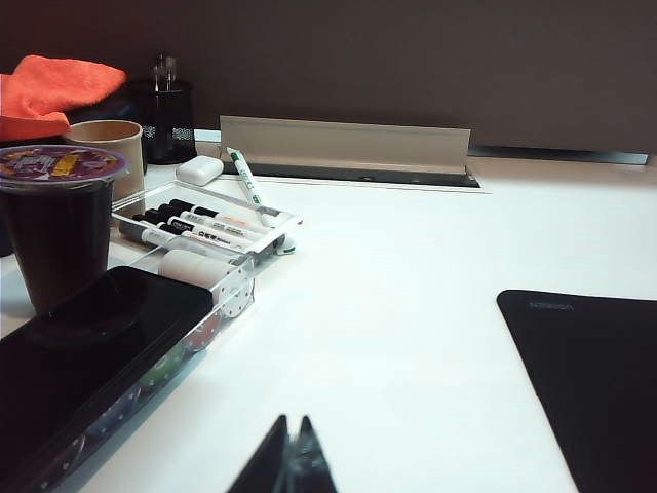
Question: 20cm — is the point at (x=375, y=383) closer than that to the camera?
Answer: No.

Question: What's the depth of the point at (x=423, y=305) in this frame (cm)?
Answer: 38.9cm, roughly.

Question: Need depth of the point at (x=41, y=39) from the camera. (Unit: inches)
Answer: Approximately 25.4in.

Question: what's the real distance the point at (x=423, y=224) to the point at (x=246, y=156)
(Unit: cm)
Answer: Close to 29.8cm.

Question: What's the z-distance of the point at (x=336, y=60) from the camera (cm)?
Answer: About 65.4cm from the camera.

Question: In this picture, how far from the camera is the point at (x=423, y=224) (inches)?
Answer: Estimated at 20.6in.

